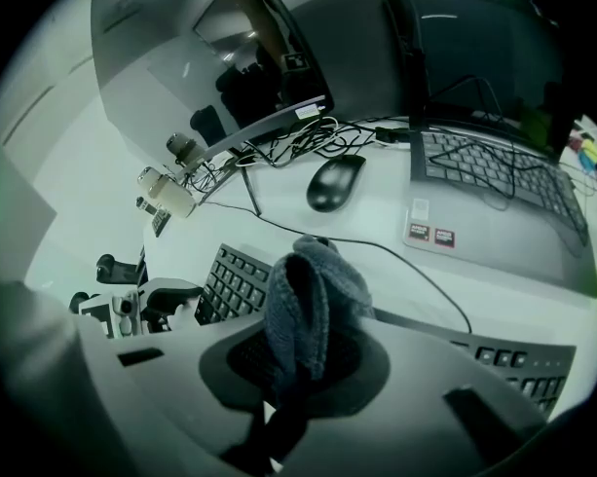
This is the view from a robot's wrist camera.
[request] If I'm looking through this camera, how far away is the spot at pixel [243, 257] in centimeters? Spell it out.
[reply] seventeen centimetres
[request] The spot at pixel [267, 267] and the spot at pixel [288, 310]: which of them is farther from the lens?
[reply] the spot at pixel [267, 267]
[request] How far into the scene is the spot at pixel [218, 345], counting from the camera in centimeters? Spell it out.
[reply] five centimetres
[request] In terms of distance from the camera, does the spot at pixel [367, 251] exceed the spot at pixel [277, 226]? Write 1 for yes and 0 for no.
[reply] 0
